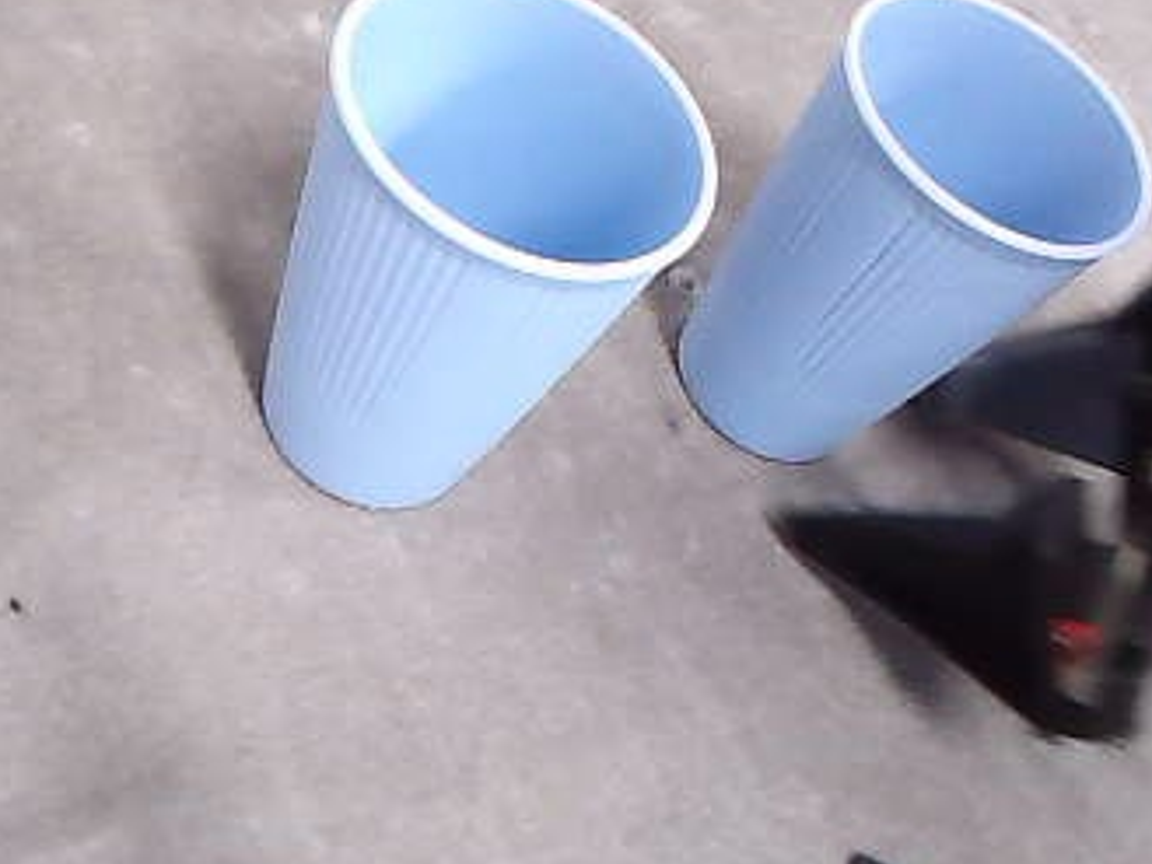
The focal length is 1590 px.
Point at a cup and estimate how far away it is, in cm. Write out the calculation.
Location: (509, 173)
Endpoints: (298, 209), (648, 278)
Apparent size = √((648 - 298)² + (278 - 209)²) = 357 px
Actual size ≈ 7.7 cm
Depth = focal length × actual size / apparent size = 1590 × 7.7 / 357 = 34.3 cm
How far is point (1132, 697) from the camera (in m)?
0.379
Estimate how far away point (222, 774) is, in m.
0.347
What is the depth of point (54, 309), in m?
0.395
